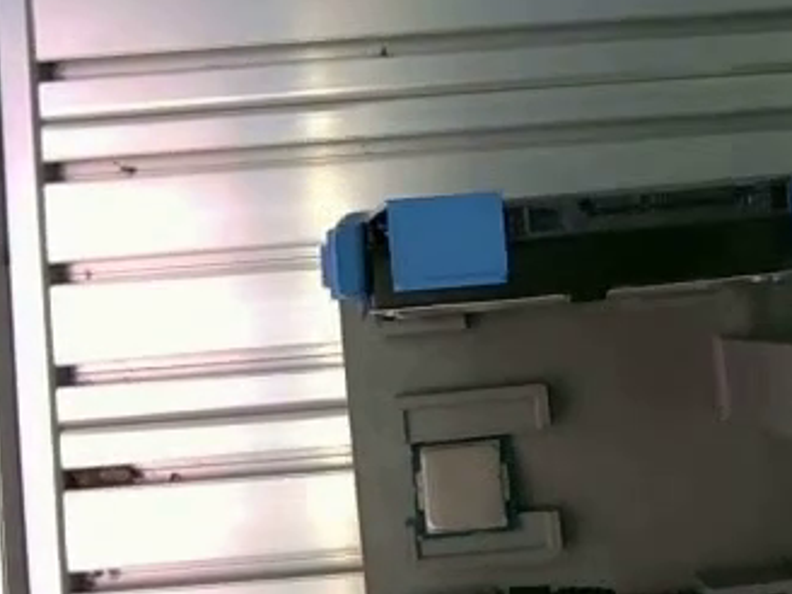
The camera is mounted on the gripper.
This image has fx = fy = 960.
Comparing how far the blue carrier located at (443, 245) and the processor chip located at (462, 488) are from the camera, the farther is the processor chip.
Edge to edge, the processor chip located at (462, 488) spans 3.4 centimeters.
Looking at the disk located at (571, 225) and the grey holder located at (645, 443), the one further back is the grey holder.
